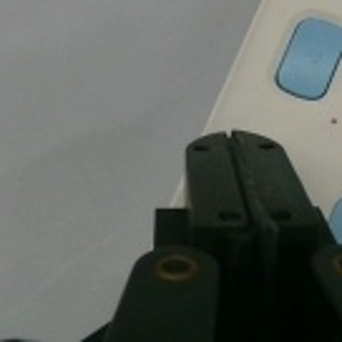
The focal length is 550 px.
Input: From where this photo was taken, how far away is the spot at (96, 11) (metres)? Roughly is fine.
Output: 0.16 metres
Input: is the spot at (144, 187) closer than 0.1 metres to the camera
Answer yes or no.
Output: no
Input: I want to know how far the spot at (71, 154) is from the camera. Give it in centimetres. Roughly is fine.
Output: 15 centimetres
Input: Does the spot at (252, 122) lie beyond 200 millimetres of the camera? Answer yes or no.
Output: no
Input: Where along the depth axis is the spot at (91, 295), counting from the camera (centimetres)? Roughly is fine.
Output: 14 centimetres
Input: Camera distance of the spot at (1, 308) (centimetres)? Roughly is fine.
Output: 15 centimetres
